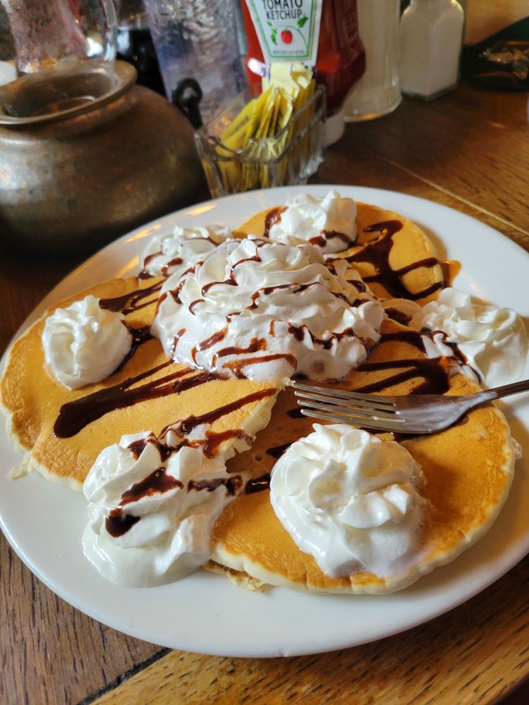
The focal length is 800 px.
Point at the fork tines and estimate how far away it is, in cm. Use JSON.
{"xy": [347, 407], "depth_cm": 35.3}
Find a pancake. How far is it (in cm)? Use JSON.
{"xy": [446, 488], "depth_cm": 32.6}
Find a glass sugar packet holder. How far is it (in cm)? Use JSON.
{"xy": [264, 151], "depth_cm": 51.2}
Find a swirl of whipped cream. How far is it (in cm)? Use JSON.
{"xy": [268, 312], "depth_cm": 37.8}
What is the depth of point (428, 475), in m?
0.331
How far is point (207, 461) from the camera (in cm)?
34.0
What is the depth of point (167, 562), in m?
0.318
